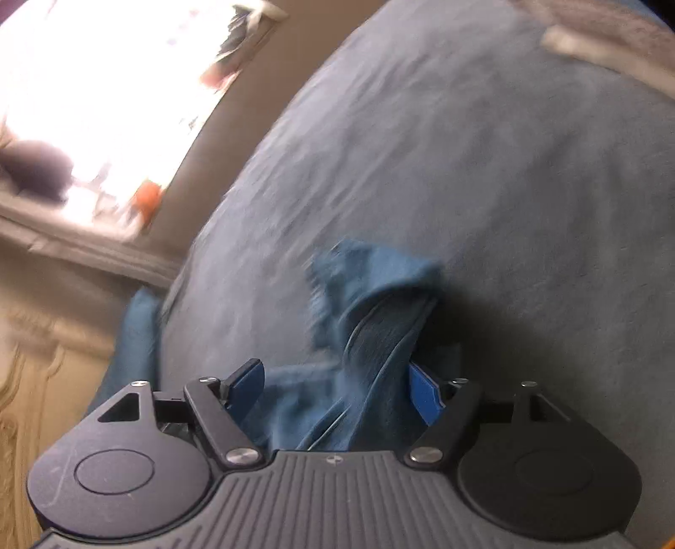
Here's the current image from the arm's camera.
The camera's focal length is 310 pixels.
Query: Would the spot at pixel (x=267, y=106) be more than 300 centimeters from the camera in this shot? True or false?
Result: false
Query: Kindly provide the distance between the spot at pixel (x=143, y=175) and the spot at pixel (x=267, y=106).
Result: 90 centimeters
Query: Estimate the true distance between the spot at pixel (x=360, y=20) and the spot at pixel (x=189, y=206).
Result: 128 centimeters
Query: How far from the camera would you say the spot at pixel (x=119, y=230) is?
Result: 149 centimeters
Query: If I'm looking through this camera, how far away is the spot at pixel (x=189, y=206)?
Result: 153 centimeters
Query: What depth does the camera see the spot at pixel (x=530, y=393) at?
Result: 8 centimeters
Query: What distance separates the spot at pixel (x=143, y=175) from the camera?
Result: 154 centimeters
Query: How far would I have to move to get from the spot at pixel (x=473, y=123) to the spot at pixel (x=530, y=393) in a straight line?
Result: 28 centimeters
